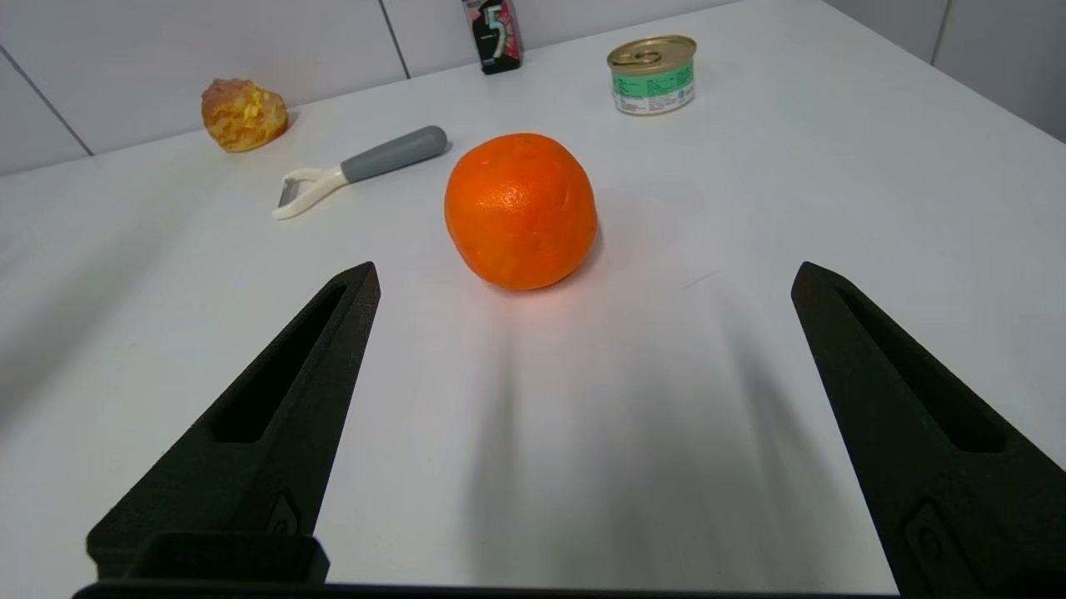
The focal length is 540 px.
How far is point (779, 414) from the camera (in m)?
0.198
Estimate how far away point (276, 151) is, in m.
0.498
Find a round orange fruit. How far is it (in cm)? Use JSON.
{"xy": [520, 209], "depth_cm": 23.2}
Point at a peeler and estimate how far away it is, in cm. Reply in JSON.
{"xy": [416, 146], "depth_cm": 39.8}
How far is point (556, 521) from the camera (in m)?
0.184
